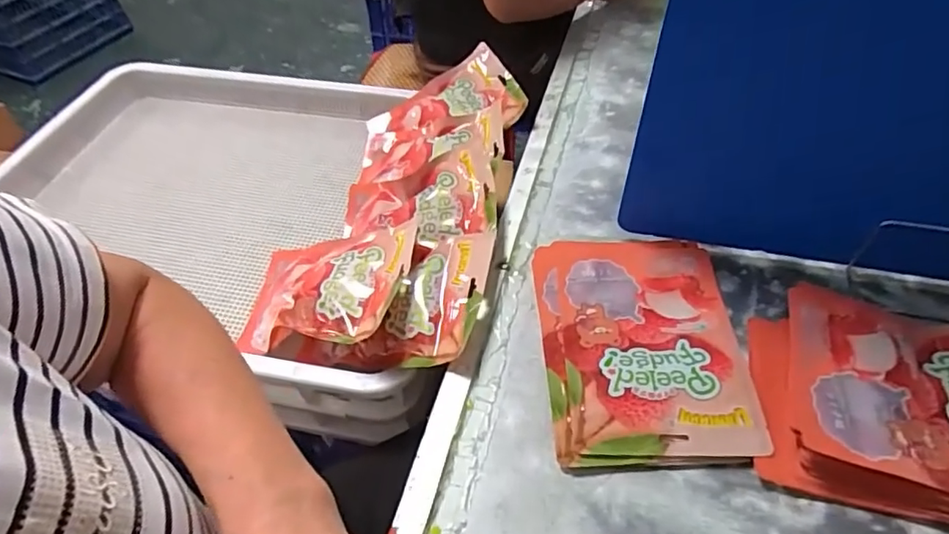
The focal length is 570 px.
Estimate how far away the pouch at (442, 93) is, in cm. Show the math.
Edges: (363, 83), (518, 83)
True size ≈ 21.9 cm
Size in pixels = 518 - 363 = 155 px
Depth = focal length × true size / size in pixels = 570 × 21.9 / 155 = 80.5 cm
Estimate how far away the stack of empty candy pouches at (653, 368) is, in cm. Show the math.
Edges: (535, 250), (771, 452)
True size ≈ 28.6 cm
Size in pixels = √((771 - 535)² + (452 - 250)²) = 311 px
Depth = focal length × true size / size in pixels = 570 × 28.6 / 311 = 52.4 cm
